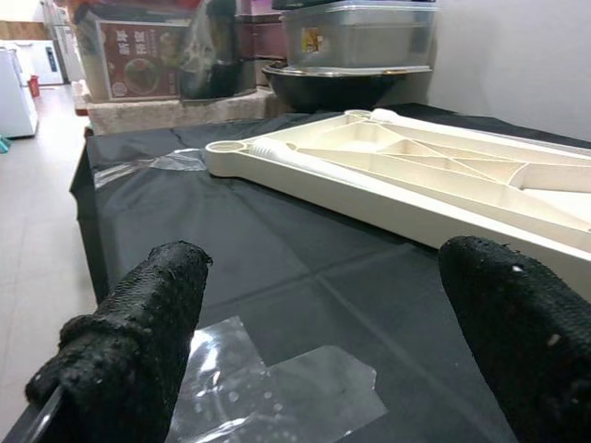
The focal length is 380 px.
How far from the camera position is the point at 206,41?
1046 millimetres

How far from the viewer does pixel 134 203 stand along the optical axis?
1.389 feet

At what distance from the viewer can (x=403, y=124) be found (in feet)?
2.084

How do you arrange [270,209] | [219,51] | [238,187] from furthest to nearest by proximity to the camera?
[219,51] > [238,187] > [270,209]

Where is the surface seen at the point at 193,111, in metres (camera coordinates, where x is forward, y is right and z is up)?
(1.067, -0.303, 0.306)

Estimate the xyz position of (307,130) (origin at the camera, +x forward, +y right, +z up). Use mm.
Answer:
(604, 13, 142)

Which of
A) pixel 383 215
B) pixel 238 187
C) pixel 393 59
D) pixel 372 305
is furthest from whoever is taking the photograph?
pixel 393 59

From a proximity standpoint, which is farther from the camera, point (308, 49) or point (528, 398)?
point (308, 49)

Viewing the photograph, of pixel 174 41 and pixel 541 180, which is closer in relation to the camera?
pixel 541 180

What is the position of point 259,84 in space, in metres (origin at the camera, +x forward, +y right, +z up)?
(1.249, -0.133, 0.447)

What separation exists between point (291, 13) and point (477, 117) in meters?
0.526

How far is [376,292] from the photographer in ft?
0.958

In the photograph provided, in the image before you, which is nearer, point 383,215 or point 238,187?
point 383,215

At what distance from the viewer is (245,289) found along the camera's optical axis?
28.9 cm

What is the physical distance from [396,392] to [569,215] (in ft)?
0.834

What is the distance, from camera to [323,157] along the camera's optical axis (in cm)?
50.8

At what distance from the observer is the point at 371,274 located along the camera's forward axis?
31.3 centimetres

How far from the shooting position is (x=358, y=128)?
650mm

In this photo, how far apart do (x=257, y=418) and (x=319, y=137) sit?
469mm

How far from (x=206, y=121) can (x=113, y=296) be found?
3.577 feet

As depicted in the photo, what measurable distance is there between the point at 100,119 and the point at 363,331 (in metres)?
0.959

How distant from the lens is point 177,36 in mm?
1003

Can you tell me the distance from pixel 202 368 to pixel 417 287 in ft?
0.569
